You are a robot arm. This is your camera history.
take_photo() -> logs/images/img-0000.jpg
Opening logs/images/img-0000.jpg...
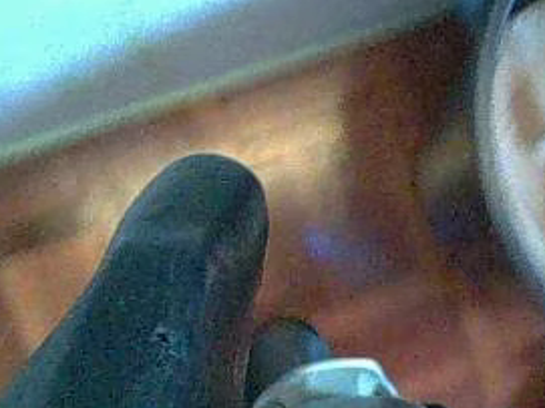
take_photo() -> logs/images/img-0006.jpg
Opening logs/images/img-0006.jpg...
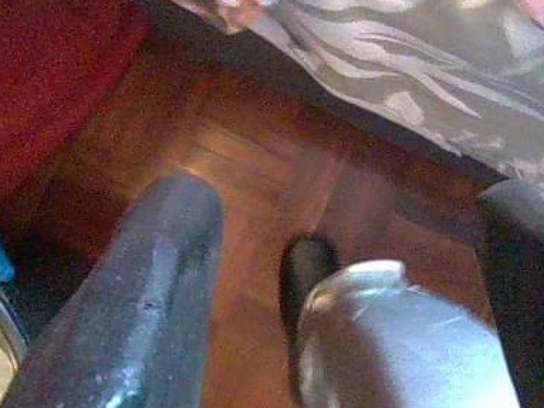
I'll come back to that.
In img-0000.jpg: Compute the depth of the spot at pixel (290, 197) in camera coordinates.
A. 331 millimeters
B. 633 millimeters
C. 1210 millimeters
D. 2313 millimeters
B. 633 millimeters
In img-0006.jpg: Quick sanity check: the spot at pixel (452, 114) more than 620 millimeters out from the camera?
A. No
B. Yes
A. No
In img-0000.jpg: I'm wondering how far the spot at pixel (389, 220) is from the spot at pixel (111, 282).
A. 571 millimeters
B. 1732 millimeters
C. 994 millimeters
A. 571 millimeters
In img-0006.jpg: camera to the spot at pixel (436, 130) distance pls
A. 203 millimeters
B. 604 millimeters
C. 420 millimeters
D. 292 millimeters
C. 420 millimeters
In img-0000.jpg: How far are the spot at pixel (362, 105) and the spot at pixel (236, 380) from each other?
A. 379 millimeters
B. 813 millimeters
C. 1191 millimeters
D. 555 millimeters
D. 555 millimeters
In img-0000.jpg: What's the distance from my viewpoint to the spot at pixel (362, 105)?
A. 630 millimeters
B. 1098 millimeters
A. 630 millimeters
